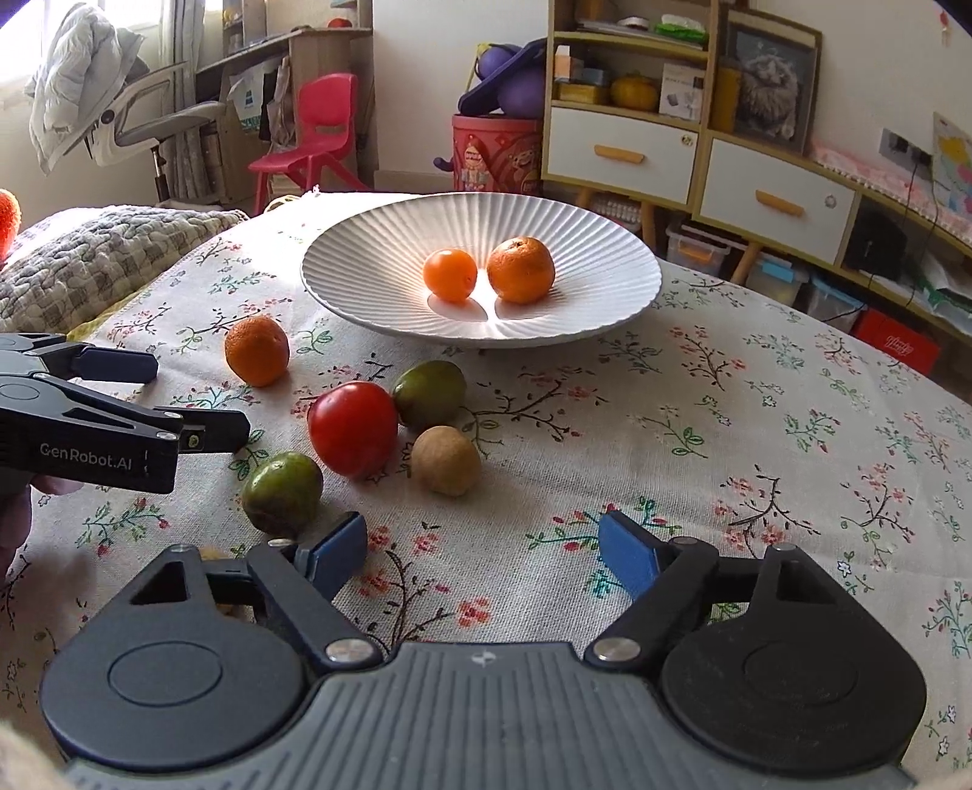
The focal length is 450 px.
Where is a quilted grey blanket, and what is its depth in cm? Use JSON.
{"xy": [109, 255], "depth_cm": 29.4}
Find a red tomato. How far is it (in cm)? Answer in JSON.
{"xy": [352, 428], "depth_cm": 16.4}
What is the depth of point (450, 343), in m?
0.178
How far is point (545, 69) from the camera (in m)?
0.883
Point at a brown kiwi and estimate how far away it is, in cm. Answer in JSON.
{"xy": [446, 460], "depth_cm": 15.8}
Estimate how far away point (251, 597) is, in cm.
7.6
